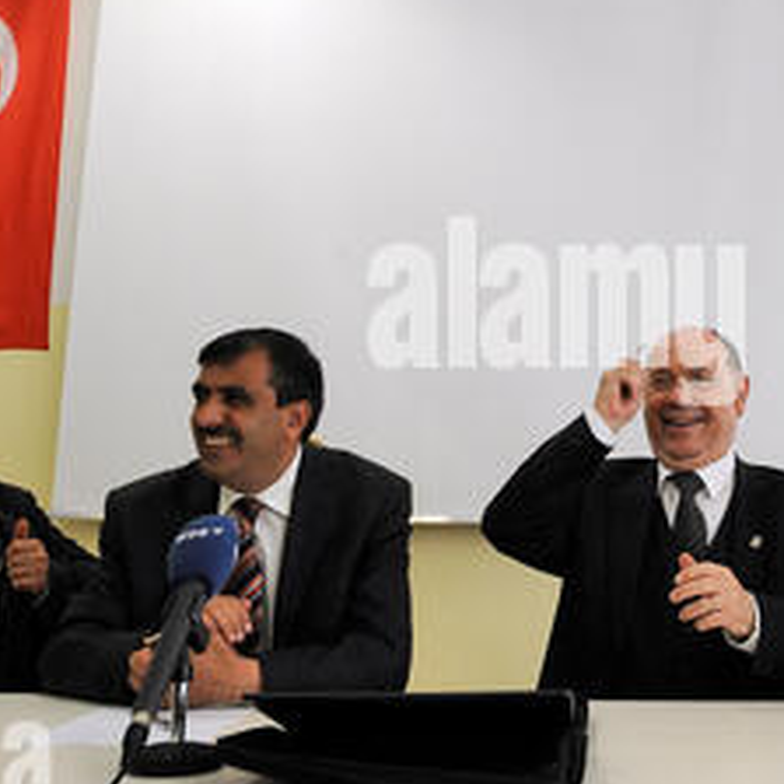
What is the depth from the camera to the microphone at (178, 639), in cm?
139.0
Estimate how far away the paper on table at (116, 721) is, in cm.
167.4
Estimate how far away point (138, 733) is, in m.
1.396
